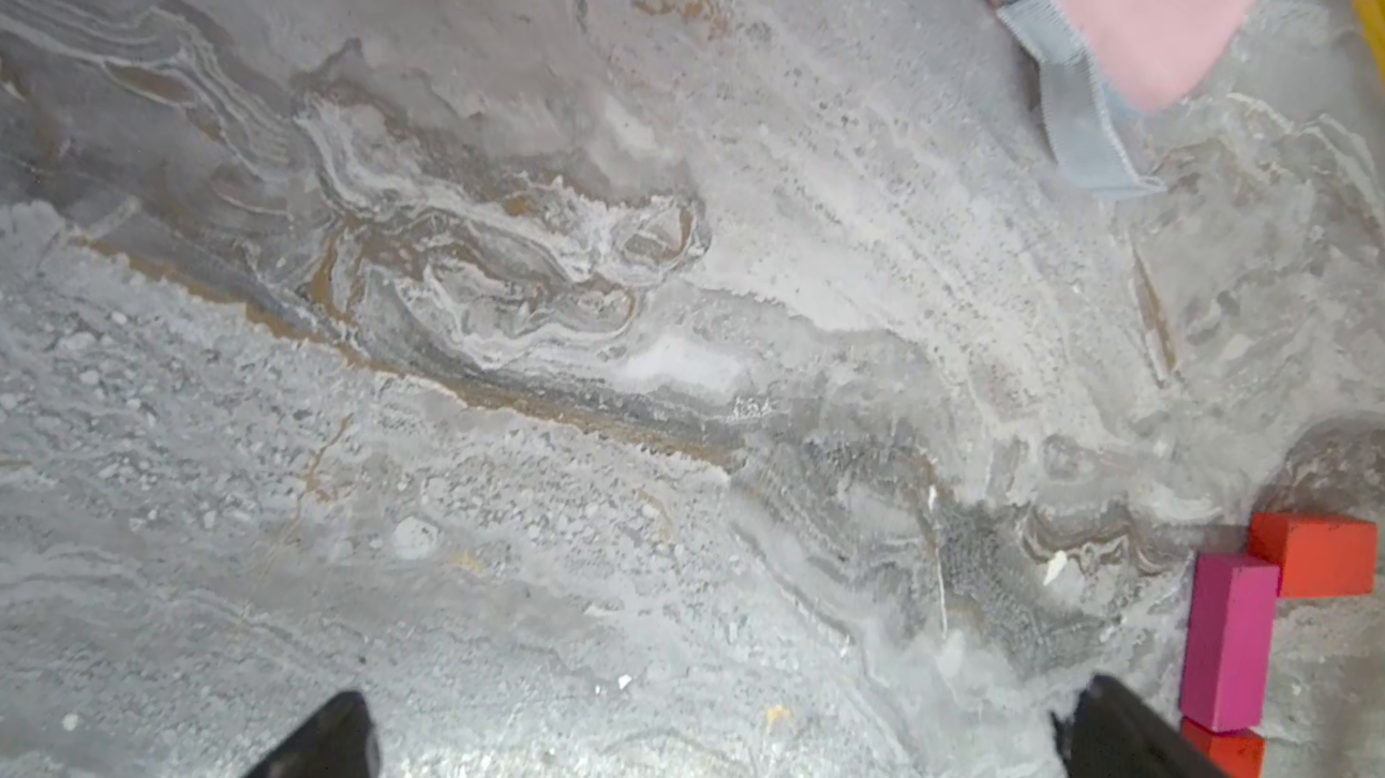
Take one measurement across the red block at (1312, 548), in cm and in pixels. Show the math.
Physical span ≈ 3.1 cm
Endpoints: (1310, 597), (1314, 516)
Apparent span = sqrt((1314 - 1310)^2 + (597 - 516)^2) = 81 px
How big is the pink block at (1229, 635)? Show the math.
Physical span ≈ 6.4 cm
Endpoints: (1217, 730), (1241, 554)
Apparent span = sqrt((1241 - 1217)^2 + (730 - 554)^2) = 178 px
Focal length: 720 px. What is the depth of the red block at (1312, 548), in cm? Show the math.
Distance from the camera = focal length * physical span / apparent span = 720 * 3.1 / 81 = 27.6 cm
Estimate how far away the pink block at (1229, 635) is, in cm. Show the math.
Distance from the camera = focal length * physical span / apparent span = 720 * 6.4 / 178 = 25.9 cm
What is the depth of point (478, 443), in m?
0.19
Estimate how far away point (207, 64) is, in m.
0.16
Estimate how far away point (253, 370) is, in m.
0.17
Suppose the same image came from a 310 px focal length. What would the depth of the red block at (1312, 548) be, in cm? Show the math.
Distance from the camera = focal length * physical span / apparent span = 310 * 3.1 / 81 = 11.9 cm
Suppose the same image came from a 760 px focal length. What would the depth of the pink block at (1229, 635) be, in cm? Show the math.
Distance from the camera = focal length * physical span / apparent span = 760 * 6.4 / 178 = 27.3 cm
